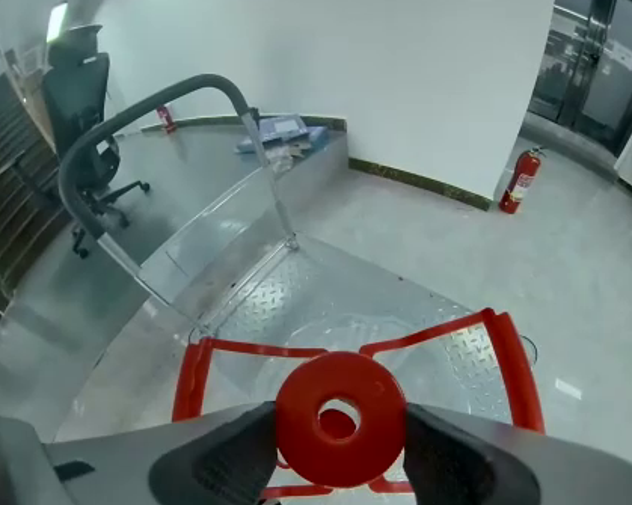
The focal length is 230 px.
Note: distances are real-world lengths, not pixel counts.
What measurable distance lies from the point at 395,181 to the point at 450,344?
1224 millimetres

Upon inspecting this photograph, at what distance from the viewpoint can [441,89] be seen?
0.984m

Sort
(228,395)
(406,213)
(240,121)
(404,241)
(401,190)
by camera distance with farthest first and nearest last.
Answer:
(240,121) → (401,190) → (406,213) → (404,241) → (228,395)

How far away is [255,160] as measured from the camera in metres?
1.374

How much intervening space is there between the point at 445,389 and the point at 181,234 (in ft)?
2.650

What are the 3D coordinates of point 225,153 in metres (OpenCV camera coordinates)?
(-0.637, -0.705, 1.560)

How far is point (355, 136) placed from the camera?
1.479m

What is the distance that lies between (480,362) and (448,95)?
1.264 meters

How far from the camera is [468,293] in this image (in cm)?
86.0

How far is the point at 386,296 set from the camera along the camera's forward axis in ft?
2.352

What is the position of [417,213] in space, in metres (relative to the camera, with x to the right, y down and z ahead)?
(0.581, -0.244, 1.258)

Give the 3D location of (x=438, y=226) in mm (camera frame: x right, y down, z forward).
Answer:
(671, -161, 1164)

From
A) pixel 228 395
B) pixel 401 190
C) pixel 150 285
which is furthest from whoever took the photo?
pixel 401 190

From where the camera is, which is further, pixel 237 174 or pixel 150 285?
pixel 237 174

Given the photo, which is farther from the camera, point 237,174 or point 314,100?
point 314,100

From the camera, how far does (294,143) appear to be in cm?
126.0

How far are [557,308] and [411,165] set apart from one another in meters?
1.173

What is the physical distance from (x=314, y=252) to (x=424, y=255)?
1.812 feet

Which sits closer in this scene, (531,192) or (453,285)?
(453,285)

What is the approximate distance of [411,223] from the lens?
1.205m

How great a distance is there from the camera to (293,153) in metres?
1.253

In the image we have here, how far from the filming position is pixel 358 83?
122.4 centimetres

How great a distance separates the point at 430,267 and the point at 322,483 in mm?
1055
